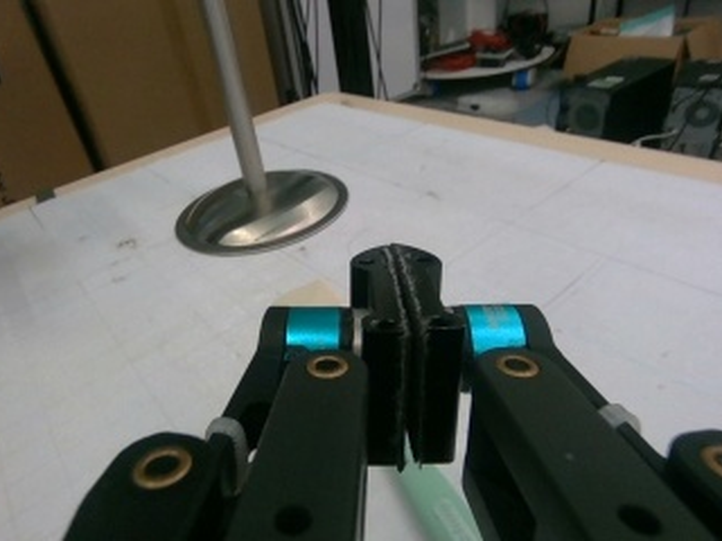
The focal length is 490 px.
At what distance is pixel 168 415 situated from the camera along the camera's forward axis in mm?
236

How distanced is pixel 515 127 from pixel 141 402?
43.0 centimetres

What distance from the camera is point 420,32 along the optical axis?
284.4 centimetres

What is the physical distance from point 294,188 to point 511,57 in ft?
9.269

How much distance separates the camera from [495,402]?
6.3 cm

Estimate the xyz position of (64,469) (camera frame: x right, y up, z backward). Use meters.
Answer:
(-0.135, -0.091, -0.216)

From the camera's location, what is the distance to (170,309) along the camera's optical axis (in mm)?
310

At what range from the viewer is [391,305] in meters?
0.080

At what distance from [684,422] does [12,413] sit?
0.318 meters

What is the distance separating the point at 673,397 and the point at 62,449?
0.276 meters

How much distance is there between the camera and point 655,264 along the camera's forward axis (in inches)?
11.37

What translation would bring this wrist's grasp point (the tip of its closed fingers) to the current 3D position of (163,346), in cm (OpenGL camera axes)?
(-11.9, -3.8, -16.8)

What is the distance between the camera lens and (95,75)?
159.8 cm

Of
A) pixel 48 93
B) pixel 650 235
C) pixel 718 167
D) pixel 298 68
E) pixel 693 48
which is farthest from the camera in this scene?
pixel 693 48

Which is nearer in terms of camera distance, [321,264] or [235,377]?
[235,377]

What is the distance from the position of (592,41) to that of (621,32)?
15.2 cm

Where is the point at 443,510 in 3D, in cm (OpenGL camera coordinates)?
(3.0, -8.8, -18.1)

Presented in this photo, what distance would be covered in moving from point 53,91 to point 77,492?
6.051ft

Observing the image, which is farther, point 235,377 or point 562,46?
point 562,46

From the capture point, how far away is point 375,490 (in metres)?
0.192

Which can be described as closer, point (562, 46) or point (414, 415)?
point (414, 415)

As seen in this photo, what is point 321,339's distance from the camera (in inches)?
3.07

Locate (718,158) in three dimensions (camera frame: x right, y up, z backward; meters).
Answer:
(1.123, 0.352, -1.581)

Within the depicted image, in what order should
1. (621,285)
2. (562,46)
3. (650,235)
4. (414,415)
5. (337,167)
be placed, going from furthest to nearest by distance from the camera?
(562,46) > (337,167) > (650,235) > (621,285) > (414,415)

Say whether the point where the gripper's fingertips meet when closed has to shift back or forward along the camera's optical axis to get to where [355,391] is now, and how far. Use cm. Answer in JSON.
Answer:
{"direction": "back", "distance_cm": 5.0}

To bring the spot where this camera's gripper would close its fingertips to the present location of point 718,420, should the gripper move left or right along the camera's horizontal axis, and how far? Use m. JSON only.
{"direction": "right", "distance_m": 0.139}

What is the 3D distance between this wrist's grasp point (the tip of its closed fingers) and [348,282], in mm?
202
